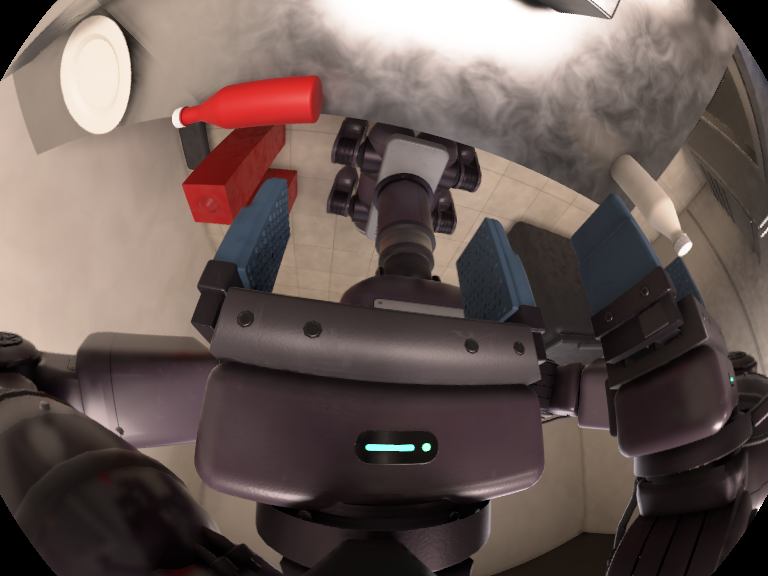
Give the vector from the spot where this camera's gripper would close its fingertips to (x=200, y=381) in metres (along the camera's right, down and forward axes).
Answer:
(-0.186, 0.127, 0.083)

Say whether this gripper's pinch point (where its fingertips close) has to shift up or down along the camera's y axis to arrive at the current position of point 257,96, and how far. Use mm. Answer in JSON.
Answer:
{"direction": "up", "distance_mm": 210}

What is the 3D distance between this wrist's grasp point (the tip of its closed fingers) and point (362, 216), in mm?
837

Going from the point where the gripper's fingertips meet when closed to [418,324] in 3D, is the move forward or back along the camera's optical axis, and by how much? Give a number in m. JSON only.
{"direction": "back", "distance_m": 0.057}

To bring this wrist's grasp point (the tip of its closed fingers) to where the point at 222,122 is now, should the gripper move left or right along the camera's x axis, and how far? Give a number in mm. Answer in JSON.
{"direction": "left", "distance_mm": 221}

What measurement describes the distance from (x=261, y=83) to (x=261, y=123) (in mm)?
58

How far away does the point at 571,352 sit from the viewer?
119.7cm

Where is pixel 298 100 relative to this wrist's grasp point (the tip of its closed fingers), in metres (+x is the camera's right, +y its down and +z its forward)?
(-0.104, -0.197, 0.125)

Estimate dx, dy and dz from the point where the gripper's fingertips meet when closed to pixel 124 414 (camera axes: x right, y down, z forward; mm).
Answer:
(-240, 149, 9)

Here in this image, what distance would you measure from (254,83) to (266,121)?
0.06 meters

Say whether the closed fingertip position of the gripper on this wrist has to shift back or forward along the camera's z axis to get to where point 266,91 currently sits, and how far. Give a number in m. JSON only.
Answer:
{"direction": "forward", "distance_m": 0.114}

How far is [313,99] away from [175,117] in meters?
0.23

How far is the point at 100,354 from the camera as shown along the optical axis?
131mm

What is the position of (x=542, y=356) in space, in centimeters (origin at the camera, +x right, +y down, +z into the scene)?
(5.8, 2.5, 8.2)

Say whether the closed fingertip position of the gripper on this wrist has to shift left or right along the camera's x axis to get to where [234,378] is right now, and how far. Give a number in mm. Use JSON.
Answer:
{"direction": "left", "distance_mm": 34}

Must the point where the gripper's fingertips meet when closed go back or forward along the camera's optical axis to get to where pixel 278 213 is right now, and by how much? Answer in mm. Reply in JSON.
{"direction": "back", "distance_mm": 27}

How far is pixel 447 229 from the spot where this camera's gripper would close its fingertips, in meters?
0.92

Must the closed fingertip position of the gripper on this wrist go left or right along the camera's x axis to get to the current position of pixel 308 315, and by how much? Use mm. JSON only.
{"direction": "left", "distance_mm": 19}

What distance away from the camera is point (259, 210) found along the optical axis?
0.293 feet

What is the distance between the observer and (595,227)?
0.10m
